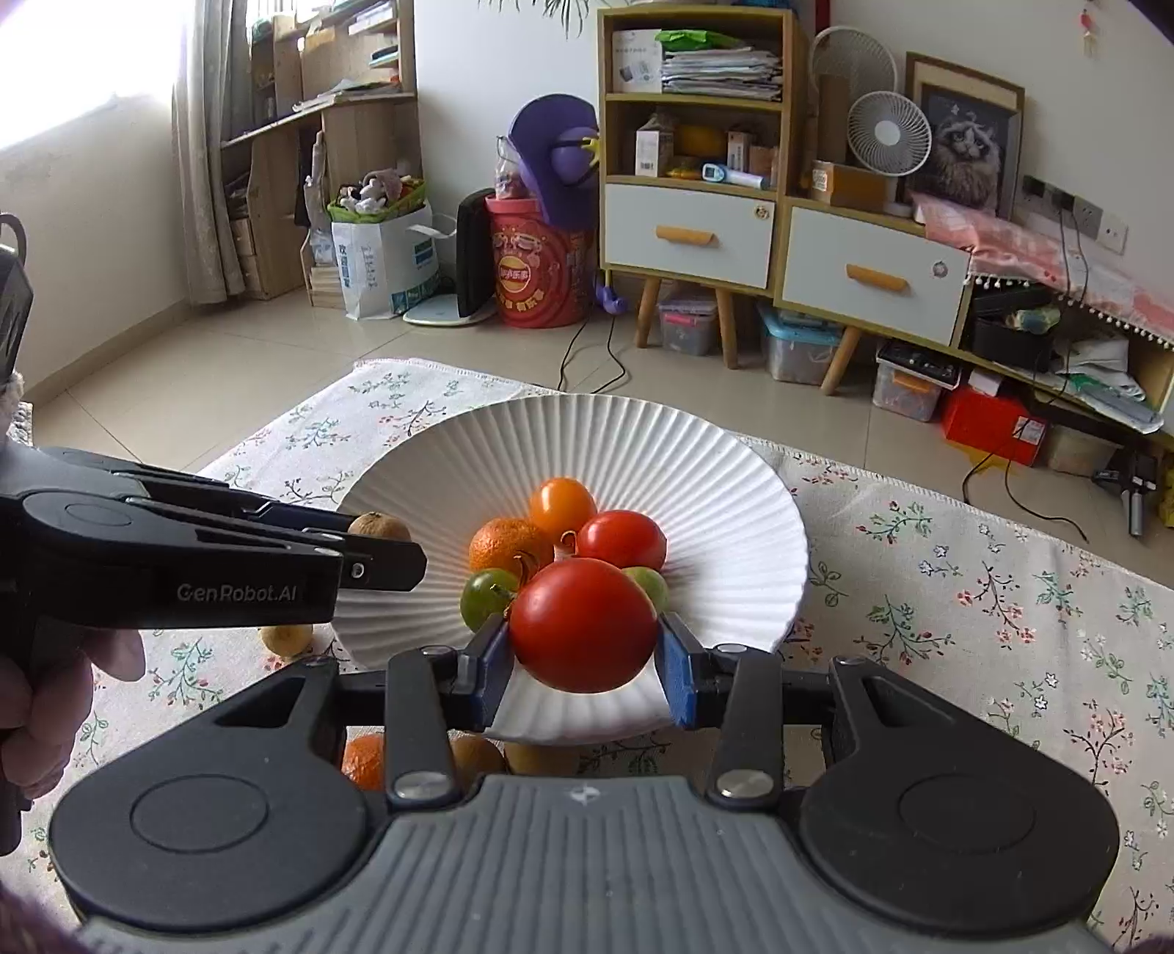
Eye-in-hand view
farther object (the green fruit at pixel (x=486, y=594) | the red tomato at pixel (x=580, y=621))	green fruit
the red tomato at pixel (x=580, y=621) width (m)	0.034
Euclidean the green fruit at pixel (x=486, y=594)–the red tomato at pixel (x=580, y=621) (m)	0.088
